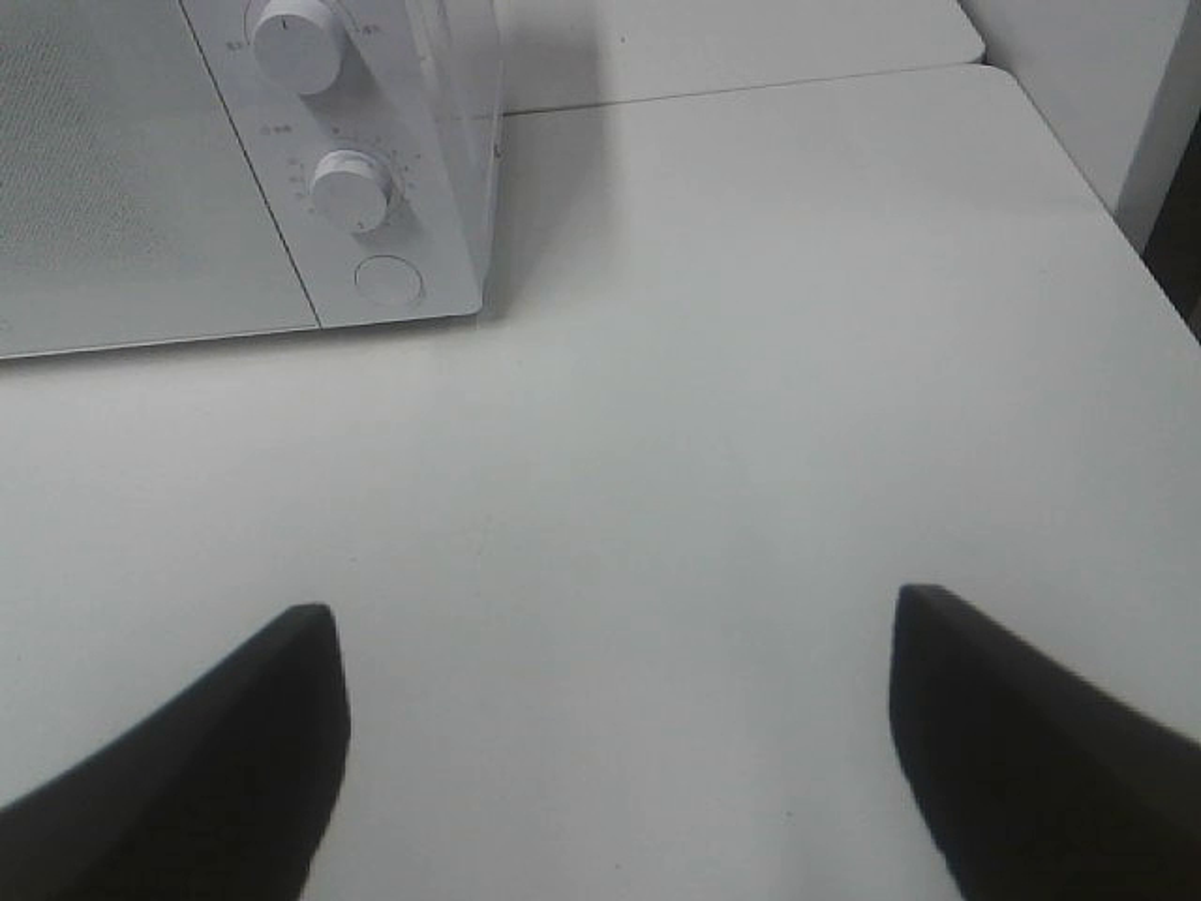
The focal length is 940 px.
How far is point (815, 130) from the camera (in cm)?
66.0
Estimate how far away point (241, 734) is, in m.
0.094
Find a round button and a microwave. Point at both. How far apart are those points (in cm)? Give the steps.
Round button: at (297, 38), depth ≈ 39.3 cm
Microwave: at (228, 167), depth ≈ 45.2 cm
Offset across the image ≈ 6.5 cm
Depth offset = 45.2 - 39.3 = 5.9 cm
Distance = √(offset across the image² + depth offset²) = √(6.5² + 5.9²) = 8.8 cm
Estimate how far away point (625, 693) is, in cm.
37.9
